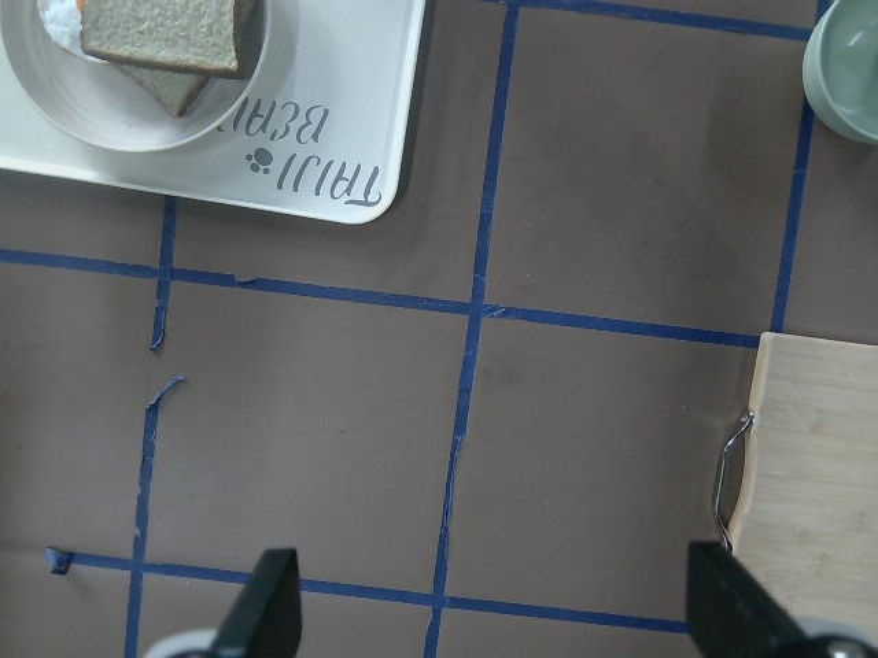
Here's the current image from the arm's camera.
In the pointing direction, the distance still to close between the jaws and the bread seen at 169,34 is 12.2 in.
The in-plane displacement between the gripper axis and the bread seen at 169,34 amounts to 8.0 in to the left and 9.1 in up.
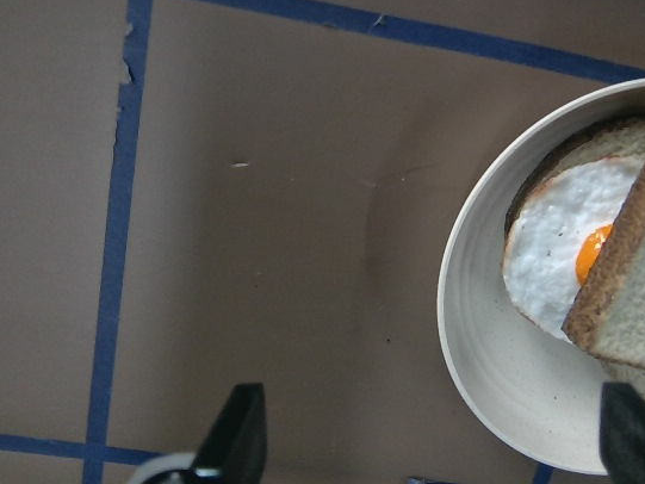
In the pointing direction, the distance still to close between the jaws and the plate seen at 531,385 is 4.8 in.
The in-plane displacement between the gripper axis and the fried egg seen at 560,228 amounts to 2.6 in to the right and 1.4 in up.
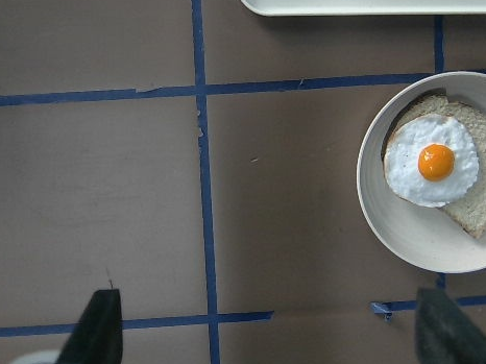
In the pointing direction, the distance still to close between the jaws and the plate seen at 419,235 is 12.9 in.
